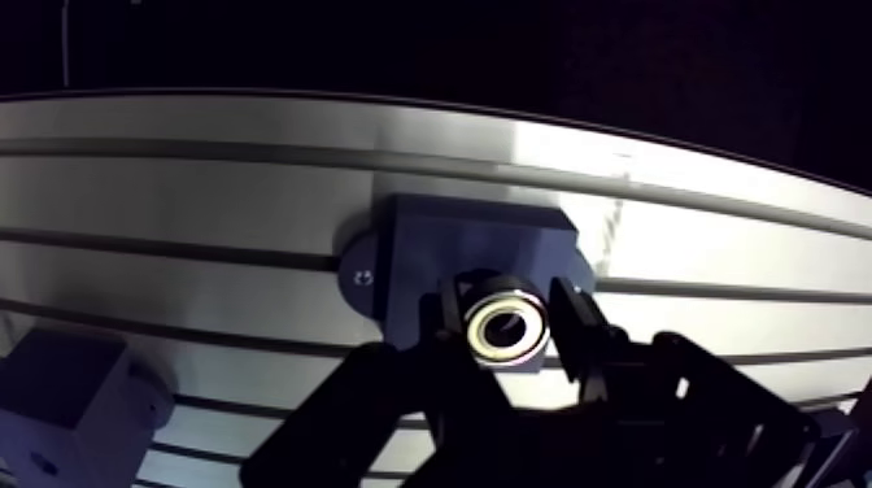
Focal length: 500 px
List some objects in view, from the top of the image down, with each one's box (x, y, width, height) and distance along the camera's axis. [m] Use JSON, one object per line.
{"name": "dark blue block", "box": [340, 195, 254, 154], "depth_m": 0.196}
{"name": "dark blue block", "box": [0, 328, 173, 160], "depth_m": 0.192}

